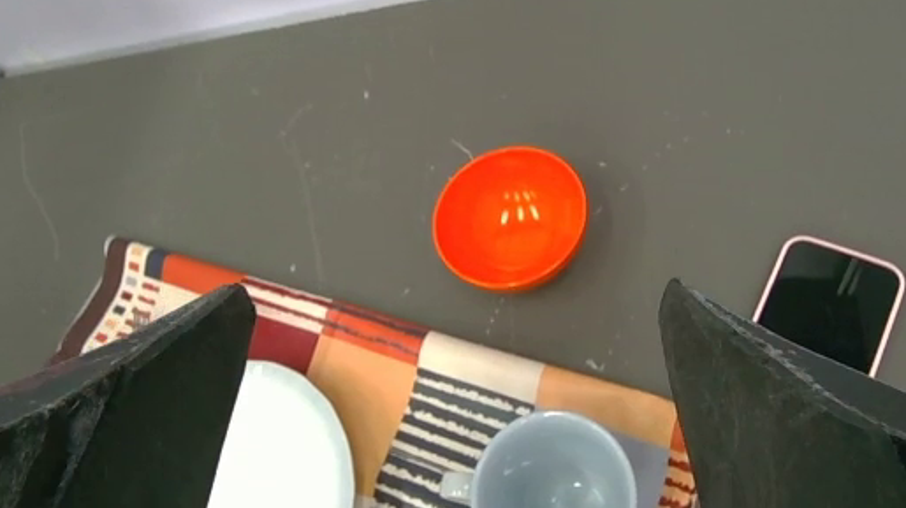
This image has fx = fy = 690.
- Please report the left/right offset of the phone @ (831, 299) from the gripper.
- 23.6 centimetres right.
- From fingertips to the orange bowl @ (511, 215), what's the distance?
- 37.3 centimetres.
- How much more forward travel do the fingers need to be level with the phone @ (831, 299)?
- 15.6 centimetres.
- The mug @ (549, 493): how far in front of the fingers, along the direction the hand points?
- 5.3 centimetres.
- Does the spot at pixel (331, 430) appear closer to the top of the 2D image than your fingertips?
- No.
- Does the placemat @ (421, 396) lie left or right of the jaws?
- Left.
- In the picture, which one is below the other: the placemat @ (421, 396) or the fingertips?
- The placemat @ (421, 396).
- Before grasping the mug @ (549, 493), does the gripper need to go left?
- No.
